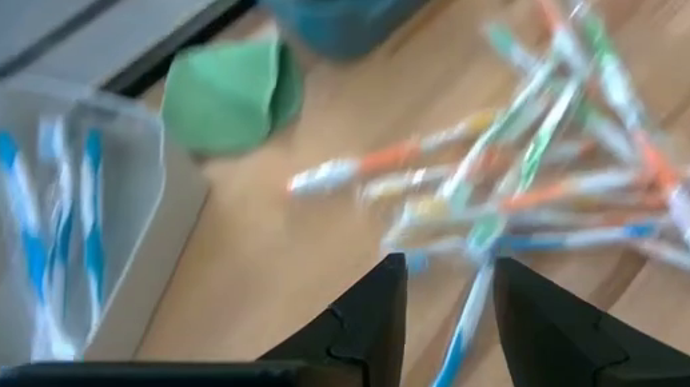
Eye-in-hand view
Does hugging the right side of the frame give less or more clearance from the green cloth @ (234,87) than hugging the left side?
more

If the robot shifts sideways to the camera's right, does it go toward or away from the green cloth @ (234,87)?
away from

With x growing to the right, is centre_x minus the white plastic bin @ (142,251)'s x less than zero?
no

